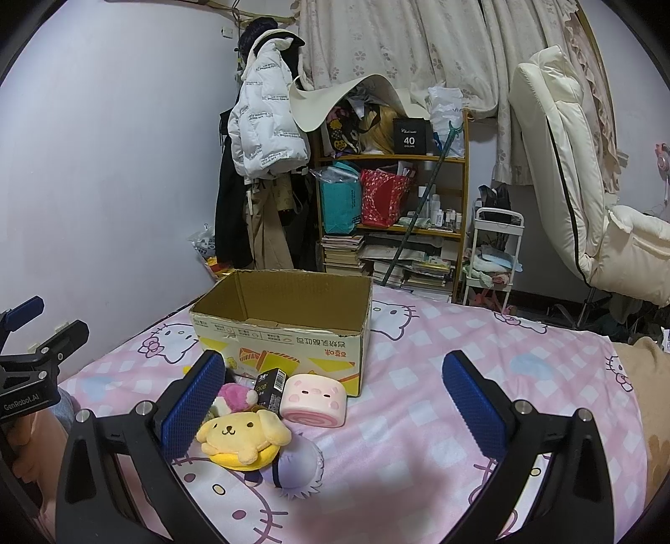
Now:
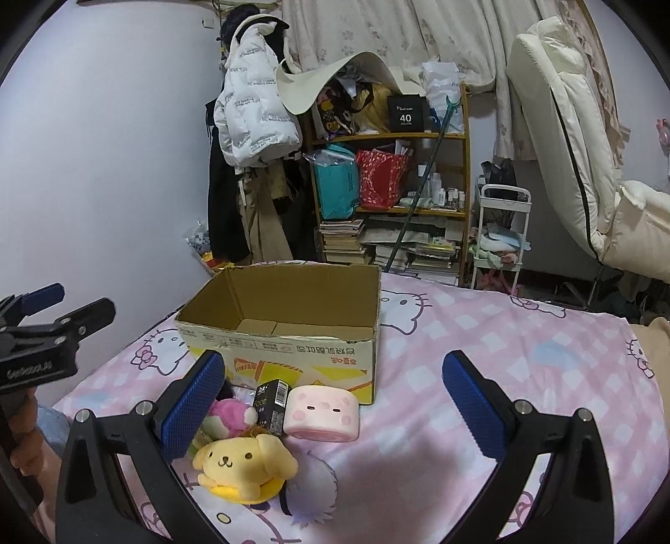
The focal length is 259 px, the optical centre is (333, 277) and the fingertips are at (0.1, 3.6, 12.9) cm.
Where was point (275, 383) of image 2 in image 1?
[275, 372]
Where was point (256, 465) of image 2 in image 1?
[256, 432]
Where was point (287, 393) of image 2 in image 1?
[285, 381]
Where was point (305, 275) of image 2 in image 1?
[306, 282]
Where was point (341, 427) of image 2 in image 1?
[330, 410]
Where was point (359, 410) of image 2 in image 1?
[346, 400]
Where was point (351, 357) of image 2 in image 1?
[342, 350]
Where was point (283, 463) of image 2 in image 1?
[280, 432]
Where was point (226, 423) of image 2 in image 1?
[229, 403]
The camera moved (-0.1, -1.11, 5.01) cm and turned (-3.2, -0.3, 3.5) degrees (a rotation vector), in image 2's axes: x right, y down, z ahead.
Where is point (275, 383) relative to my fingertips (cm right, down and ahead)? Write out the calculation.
Same point in image 1: (275, 372)
Lens distortion: too large to triangulate
Estimated depth: about 26.9 cm
Right of the camera: about -6.6 cm
Down from the camera: about 12.0 cm
Offset = (right, down, depth) - fingertips = (-6.6, 12.0, 26.9) - (0.1, 3.6, 12.9) = (-6.7, 8.4, 14.0) cm
Would the fingertips close on that exact spot? no
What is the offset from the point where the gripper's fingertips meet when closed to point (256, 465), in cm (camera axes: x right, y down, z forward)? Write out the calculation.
Same point in image 1: (256, 432)
Lens distortion: too large to triangulate
Estimated depth: about 15.4 cm
Right of the camera: about -5.9 cm
Down from the camera: about 14.4 cm
Offset = (right, down, depth) - fingertips = (-5.9, 14.4, 15.4) - (0.1, 3.6, 12.9) = (-6.0, 10.8, 2.5) cm
Would the fingertips close on that exact spot? no
